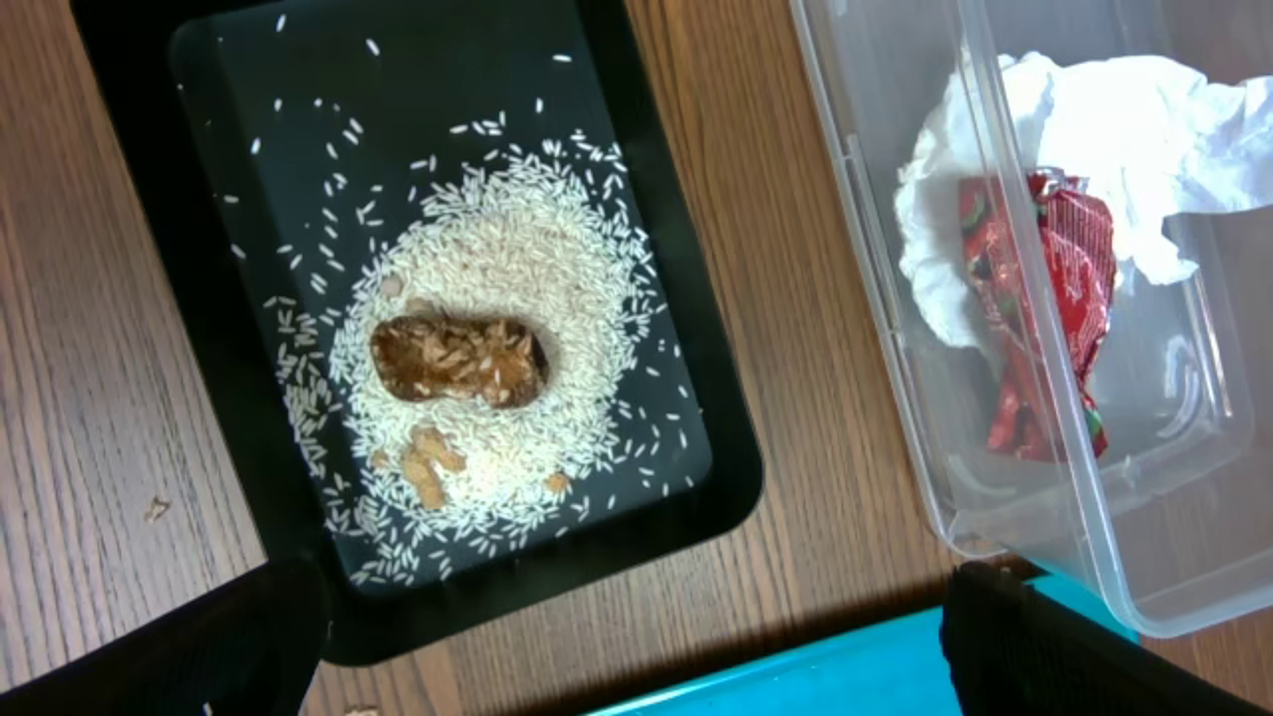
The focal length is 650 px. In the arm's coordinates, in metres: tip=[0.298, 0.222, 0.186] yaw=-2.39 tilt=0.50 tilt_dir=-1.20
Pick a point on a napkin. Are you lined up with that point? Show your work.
Napkin: pixel (1114, 120)
Going straight down, the gripper lands at: (548, 439)
Offset right in the image: about 0.256 m
Offset up in the image: about 0.148 m
Image right, in the arm's axes = (cos(yaw), sin(yaw)) = (cos(-2.39), sin(-2.39)) = (-0.731, -0.683)
Image up, in the arm's axes = (-sin(yaw), cos(yaw)) = (0.683, -0.731)
Move = offset right * image right + offset up * image up = 0.256 * (-0.731, -0.683) + 0.148 * (0.683, -0.731) = (-0.086, -0.283) m
Target = tip + move = (0.298, 0.222) + (-0.086, -0.283) = (0.212, -0.061) m
Length of the move = sqrt((-0.086)^2 + (-0.283)^2) = 0.296 m
Lined up (within 0.02 m)? 0.296 >= 0.02, so no
